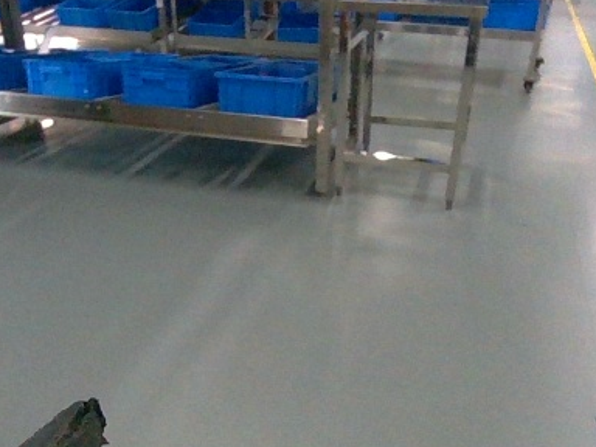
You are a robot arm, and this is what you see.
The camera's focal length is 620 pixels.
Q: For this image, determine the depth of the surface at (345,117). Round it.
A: The surface at (345,117) has a depth from the camera of 2.5 m.
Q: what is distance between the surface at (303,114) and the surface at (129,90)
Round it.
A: The segment joining the surface at (303,114) and the surface at (129,90) has a length of 0.7 m.
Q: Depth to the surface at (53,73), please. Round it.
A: The range from the camera to the surface at (53,73) is 2.6 m.
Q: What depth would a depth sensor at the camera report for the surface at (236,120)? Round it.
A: In camera coordinates, the surface at (236,120) has a depth of 2.5 m.
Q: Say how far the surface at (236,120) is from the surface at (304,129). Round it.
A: distance from the surface at (236,120) to the surface at (304,129) is roughly 0.3 m
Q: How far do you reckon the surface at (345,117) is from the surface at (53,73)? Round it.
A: The actual distance between the surface at (345,117) and the surface at (53,73) is close to 1.2 m.
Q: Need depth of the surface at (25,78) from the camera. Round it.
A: The camera sees the surface at (25,78) at a depth of 2.8 m.
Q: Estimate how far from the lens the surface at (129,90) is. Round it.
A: Looking through the camera, the surface at (129,90) is about 2.6 m away.
